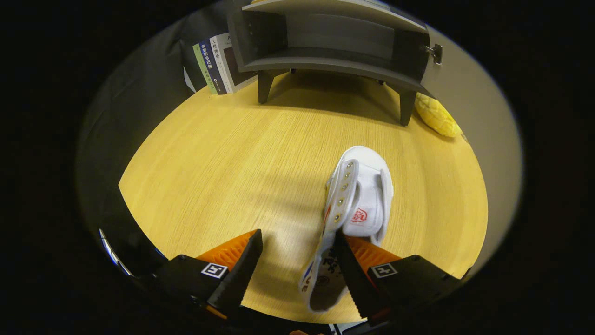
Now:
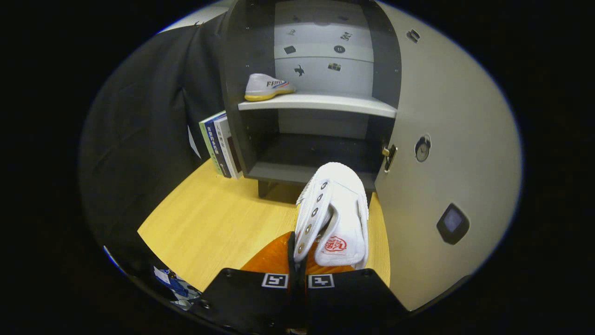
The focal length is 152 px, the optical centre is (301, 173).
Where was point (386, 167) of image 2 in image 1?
[437, 61]
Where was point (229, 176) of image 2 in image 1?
[224, 91]
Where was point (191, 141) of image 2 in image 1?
[186, 79]
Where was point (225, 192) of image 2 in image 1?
[216, 107]
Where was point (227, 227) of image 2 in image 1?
[211, 144]
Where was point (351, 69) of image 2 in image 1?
out of view
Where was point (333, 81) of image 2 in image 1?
out of view
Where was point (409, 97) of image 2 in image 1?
out of view
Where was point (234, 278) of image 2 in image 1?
on the gripper
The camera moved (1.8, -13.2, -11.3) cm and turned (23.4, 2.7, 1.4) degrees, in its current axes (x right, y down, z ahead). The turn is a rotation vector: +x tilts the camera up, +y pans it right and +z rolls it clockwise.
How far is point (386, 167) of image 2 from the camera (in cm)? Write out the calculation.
Match in image 1: (437, 61)
Lens distortion: too large to triangulate
Estimated depth ≈ 27.1 cm
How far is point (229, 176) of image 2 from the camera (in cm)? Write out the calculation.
Match in image 1: (224, 91)
Lens distortion: too large to triangulate
Estimated depth ≈ 55.3 cm
